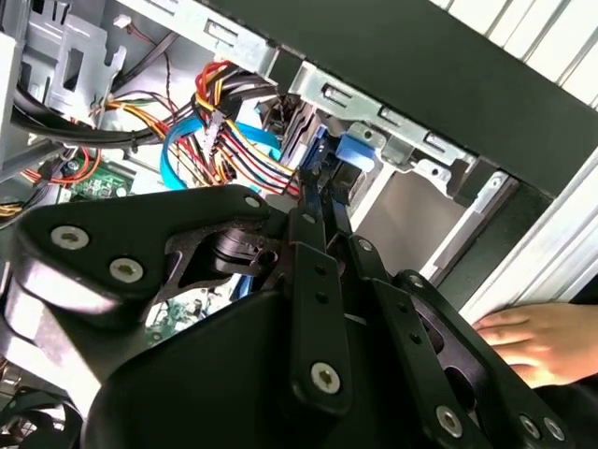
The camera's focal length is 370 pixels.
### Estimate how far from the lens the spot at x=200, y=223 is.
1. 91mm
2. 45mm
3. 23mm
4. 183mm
1. 91mm

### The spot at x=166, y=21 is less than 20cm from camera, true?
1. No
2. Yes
2. Yes

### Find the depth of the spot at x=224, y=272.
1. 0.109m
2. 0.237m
1. 0.109m

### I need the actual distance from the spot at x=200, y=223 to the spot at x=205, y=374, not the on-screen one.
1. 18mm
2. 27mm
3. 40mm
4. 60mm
3. 40mm

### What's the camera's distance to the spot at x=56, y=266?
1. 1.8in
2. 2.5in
2. 2.5in

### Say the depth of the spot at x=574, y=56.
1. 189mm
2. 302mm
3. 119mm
2. 302mm

